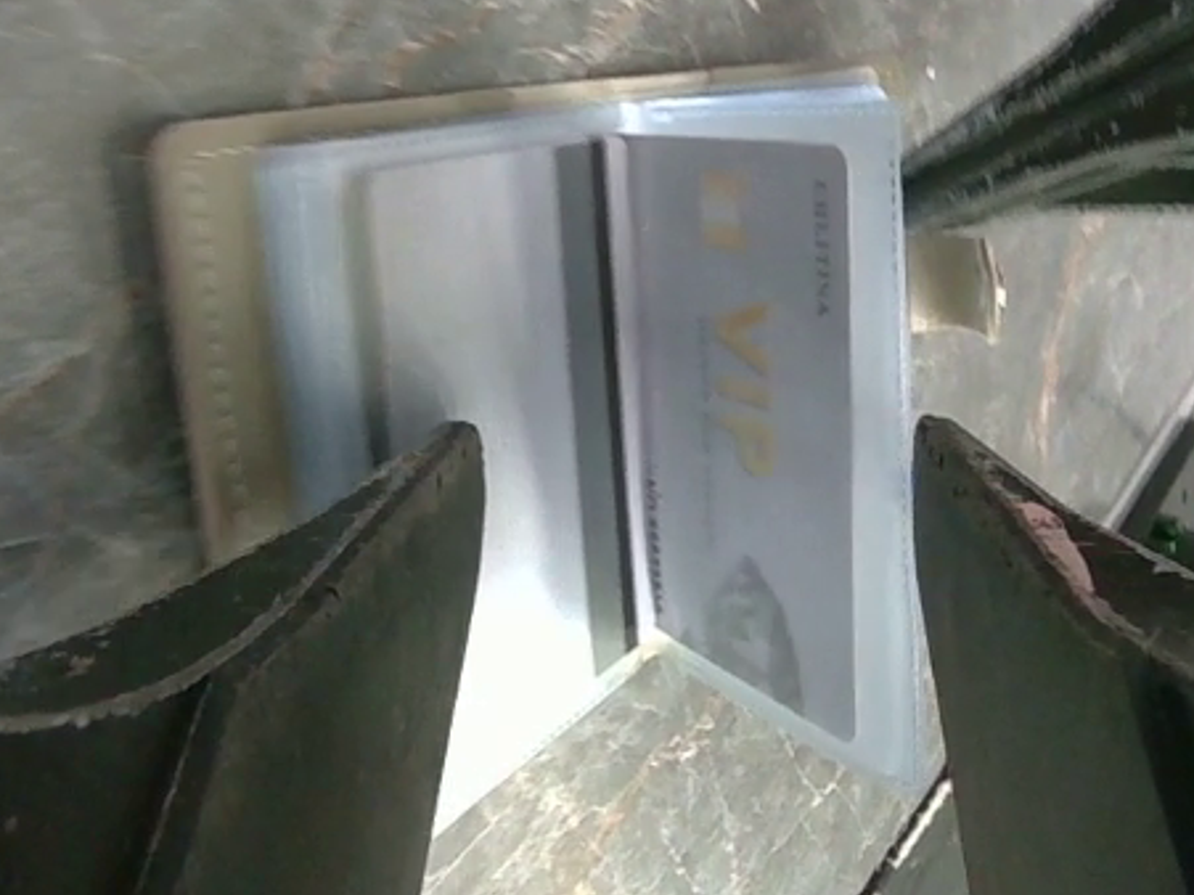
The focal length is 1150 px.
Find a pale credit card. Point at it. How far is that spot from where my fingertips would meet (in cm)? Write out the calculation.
Where the fingertips would meet: at (691, 449), depth ≈ 14.9 cm
Pale credit card: at (732, 295), depth ≈ 16.6 cm
Forward = object depth − fingertip depth = 16.6 − 14.9 = 1.7 cm
Right of the fingertips ≈ 0.6 cm
Down from the fingertips ≈ -2.0 cm
Straight-line distance = √(forward² + right² + down²) = √(1.7² + 0.6² + (-2.0)²) = 2.7 cm
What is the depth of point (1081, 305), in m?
0.39
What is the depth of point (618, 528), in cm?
18.6
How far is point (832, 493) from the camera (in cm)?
15.6
